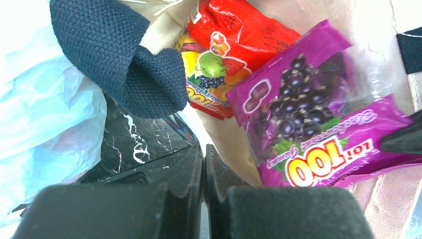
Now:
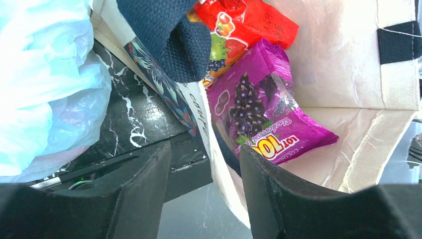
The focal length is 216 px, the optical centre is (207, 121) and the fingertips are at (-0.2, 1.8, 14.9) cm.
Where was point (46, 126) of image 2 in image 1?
[23, 177]
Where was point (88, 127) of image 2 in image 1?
[82, 157]
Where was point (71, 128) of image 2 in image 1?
[64, 160]
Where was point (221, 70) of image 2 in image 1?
[221, 87]
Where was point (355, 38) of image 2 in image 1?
[371, 45]
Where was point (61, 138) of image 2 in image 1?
[54, 172]
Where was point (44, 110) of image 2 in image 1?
[22, 160]
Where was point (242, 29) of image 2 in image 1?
[238, 48]
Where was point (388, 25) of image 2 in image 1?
[408, 30]
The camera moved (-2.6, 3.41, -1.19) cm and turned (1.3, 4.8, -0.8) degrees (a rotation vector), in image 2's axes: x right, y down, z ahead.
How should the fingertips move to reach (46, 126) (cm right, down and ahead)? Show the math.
Same point in image 1: (23, 177)
Lens distortion: small
With the camera's turn undone = (23, 177) rotated by (-1.3, -4.8, 0.8) degrees = (-13, 184)
Shift in x = -13 − 46 = -59 px
Pixels from centre = -13 − 207 = -220 px
Depth = (focal length × move right − pixels from centre × move ahead) ÷ shift = (216 × (-2.6) − (-220) × (-1.19)) ÷ (-59) = (-561.6 − 261.8) ÷ (-59) = -823.4 ÷ (-59) = 14.0 cm
Right of the camera ≈ -10.6 cm
Down from the camera ≈ 0.3 cm
From the fingertips = (right, down, depth) − fingertips = (-10.6, 0.3, 14.0) − (-0.2, 1.8, 14.9) = (-10.4, -1.5, -0.9) cm
Between the fingers? no
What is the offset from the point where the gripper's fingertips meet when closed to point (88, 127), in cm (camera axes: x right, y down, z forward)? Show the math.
Same point in image 1: (82, 157)
Lens distortion: small
With the camera's turn undone = (82, 157) rotated by (-1.3, -4.8, 0.8) degrees = (55, 162)
Shift in y = 162 − 127 = 35 px
Pixels from centre = 162 − 121 = 41 px
Depth = (focal length × move down − pixels from centre × move ahead) ÷ shift = (216 × 3.41 − 41 × (-1.19)) ÷ 35 = (736.56 − (-48.79)) ÷ 35 = 785.35 ÷ 35 = 22.4 cm
Right of the camera = (x − centre x) × depth ÷ focal length = (88 − 207) × 22.4 ÷ 216 = -12.3 cm
Down from the camera = (y − centre y) × depth ÷ focal length = (127 − 121) × 22.4 ÷ 216 = 0.6 cm
From the fingertips = (right, down, depth) − fingertips = (-12.3, 0.6, 22.4) − (-0.2, 1.8, 14.9) = (-12.1, -1.2, 7.5) cm
Between the fingers? no
